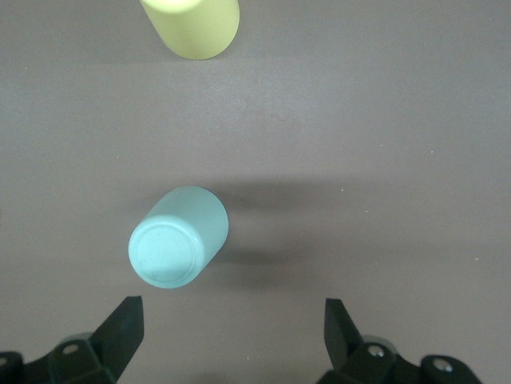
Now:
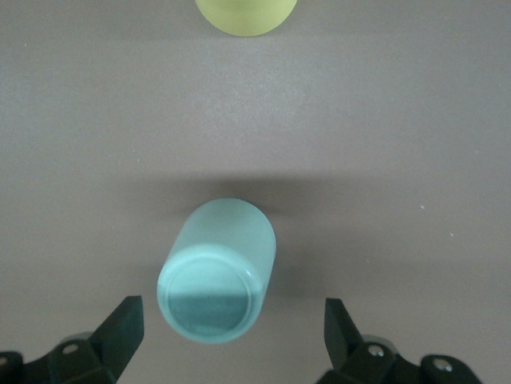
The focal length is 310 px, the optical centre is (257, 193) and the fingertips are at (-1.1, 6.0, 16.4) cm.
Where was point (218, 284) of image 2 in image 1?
[172, 244]
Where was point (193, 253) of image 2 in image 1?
[152, 222]
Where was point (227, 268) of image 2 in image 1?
[177, 232]
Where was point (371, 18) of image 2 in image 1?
[295, 44]
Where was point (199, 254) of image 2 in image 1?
[157, 223]
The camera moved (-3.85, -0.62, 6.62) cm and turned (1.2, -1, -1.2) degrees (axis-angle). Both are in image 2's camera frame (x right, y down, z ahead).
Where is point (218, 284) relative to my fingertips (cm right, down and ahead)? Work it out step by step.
Same point in image 1: (172, 244)
Lens distortion: small
With the camera's turn undone = (172, 244) rotated by (-1.2, 1, 1.2) degrees = (176, 249)
Parallax in x = 176 - 218 = -42 px
Pixels from centre = 176 - 257 = -81 px
Depth = (focal length · move right - pixels from centre · move ahead) / parallax = (310 · (-3.85) - (-81) · 6.62) / (-42) = (-1193.5 - (-536.22)) / (-42) = -657.28 / (-42) = 15.6 cm
Right of the camera = (x - centre x) · depth / focal length = (218 - 257) · 15.6 / 310 = -2.0 cm
Down from the camera = (y - centre y) · depth / focal length = (284 - 193) · 15.6 / 310 = 4.6 cm
From the fingertips = (right, down, depth) - fingertips = (-2.0, 4.6, 15.6) - (-1.1, 6.0, 16.4) = (-0.9, -1.4, -0.8) cm
Between the fingers? maybe
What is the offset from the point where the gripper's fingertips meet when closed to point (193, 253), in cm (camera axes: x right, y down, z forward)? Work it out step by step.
Same point in image 1: (152, 222)
Lens distortion: small
With the camera's turn undone = (152, 222) rotated by (-1.2, 1, 1.2) degrees = (157, 226)
Parallax in x = 157 - 193 = -36 px
Pixels from centre = 157 - 257 = -100 px
Depth = (focal length · move right - pixels from centre · move ahead) / parallax = (310 · (-3.85) - (-100) · 6.62) / (-36) = (-1193.5 - (-662)) / (-36) = -531.5 / (-36) = 14.8 cm
Right of the camera = (x - centre x) · depth / focal length = (193 - 257) · 14.8 / 310 = -3.1 cm
Down from the camera = (y - centre y) · depth / focal length = (253 - 193) · 14.8 / 310 = 2.9 cm
From the fingertips = (right, down, depth) - fingertips = (-3.1, 2.9, 14.8) - (-1.1, 6.0, 16.4) = (-2.0, -3.1, -1.6) cm
Between the fingers? no
